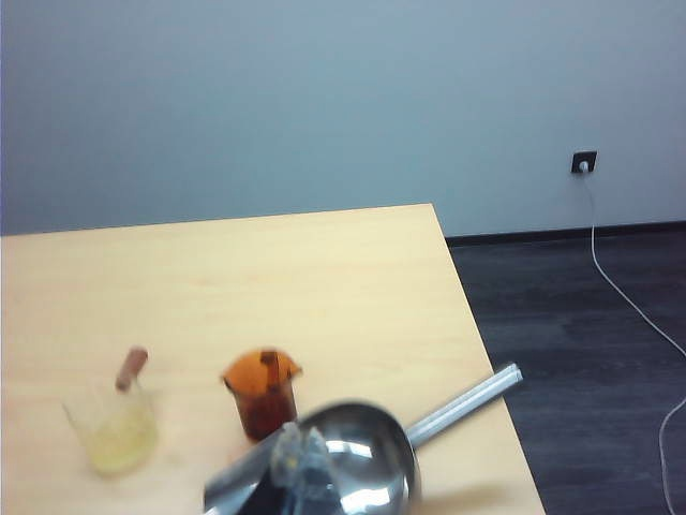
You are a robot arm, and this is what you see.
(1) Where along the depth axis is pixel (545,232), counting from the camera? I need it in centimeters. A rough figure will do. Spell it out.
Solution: Two hundred thirteen centimetres
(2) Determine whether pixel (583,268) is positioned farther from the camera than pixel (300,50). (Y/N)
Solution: Y
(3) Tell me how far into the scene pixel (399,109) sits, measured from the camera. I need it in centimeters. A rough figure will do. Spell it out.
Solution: One hundred seventy-nine centimetres
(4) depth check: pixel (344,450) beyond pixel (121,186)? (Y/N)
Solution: N
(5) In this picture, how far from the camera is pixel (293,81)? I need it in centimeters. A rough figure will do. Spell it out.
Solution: One hundred seventy centimetres
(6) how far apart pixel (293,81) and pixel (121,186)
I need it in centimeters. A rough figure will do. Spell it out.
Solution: Seventy-seven centimetres
